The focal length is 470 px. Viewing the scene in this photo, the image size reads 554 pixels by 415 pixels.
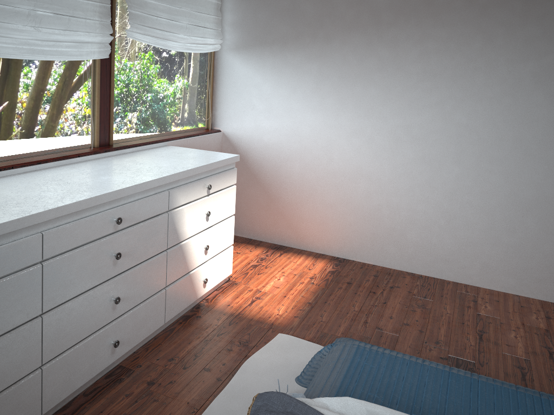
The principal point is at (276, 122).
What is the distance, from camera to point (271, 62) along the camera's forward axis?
12.8ft

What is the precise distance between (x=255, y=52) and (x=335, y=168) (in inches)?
46.0

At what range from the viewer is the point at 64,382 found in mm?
1934

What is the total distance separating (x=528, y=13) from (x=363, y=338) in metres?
2.32

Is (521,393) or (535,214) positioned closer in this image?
(521,393)

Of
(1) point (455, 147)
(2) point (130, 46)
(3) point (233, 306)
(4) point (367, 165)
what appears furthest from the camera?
(4) point (367, 165)

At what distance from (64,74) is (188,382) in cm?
175

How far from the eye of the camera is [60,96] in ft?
8.75

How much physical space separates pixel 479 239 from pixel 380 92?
1263 millimetres

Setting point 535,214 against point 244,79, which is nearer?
point 535,214

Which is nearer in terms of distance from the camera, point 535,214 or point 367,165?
point 535,214

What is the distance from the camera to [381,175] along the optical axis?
360 centimetres

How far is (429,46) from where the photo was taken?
3398mm

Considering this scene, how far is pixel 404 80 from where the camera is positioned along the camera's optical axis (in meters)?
3.49

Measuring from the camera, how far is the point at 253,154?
4032 millimetres

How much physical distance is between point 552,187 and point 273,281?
1985mm

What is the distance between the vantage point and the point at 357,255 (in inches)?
147

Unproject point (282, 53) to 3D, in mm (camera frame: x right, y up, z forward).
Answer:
(46, 562, 3859)

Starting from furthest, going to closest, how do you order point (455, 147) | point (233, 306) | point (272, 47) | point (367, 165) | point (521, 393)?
point (272, 47) → point (367, 165) → point (455, 147) → point (233, 306) → point (521, 393)

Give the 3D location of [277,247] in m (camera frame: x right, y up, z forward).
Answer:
(0.00, -1.05, 3.92)

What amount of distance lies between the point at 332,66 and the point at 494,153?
4.37 feet

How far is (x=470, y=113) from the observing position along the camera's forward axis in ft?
10.9

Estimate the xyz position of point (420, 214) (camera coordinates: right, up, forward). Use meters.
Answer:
(1.06, -0.69, 3.51)
